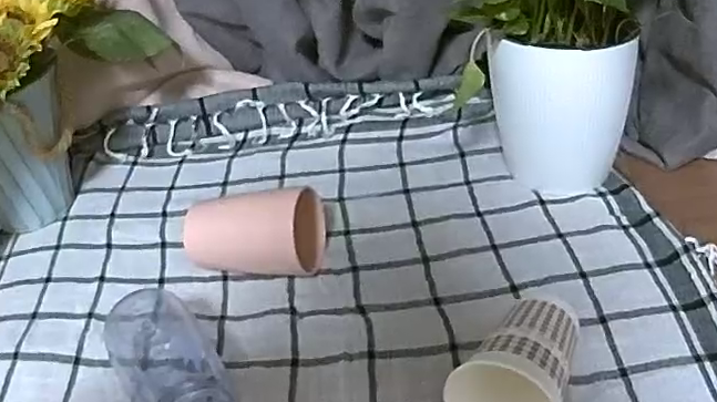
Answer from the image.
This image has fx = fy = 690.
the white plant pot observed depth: 562 mm
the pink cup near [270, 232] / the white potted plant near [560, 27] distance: 306 mm
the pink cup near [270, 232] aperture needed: 66 mm
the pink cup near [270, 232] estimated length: 119 mm
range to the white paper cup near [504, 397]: 394 mm
